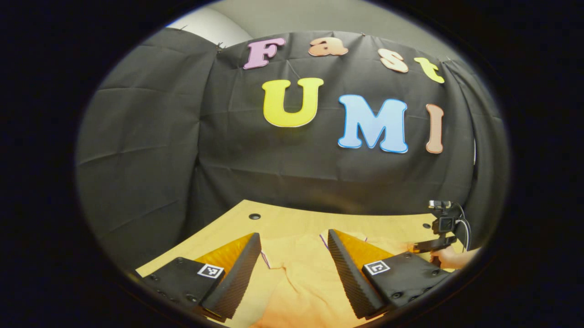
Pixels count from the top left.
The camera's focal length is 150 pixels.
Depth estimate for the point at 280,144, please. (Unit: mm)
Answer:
792mm.
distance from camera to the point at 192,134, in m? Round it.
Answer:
0.88m.
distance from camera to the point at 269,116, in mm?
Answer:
782mm.
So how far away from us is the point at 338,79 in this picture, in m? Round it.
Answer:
0.66m.
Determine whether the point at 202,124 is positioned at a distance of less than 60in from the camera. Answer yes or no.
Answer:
Yes.
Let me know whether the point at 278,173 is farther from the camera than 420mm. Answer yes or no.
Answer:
Yes.
